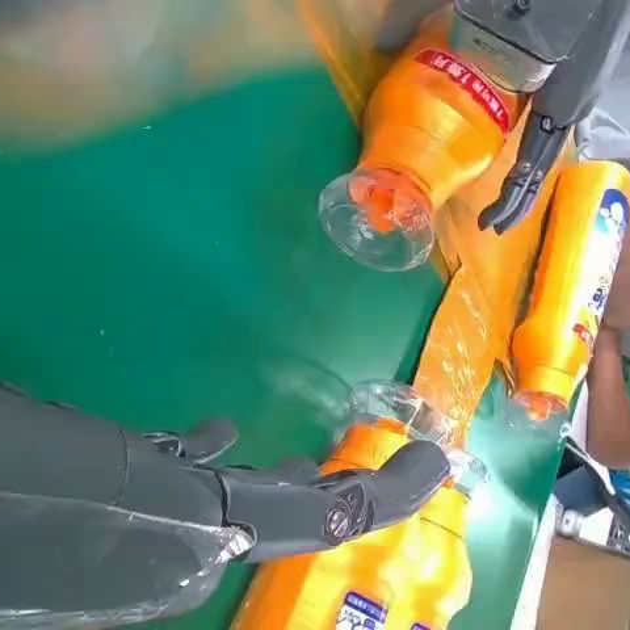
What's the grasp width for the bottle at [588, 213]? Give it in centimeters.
That'd be about 7.1 cm.

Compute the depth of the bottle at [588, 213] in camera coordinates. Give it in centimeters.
56.3 cm or so.

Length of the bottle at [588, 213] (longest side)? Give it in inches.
I'd guess 10.8 in.

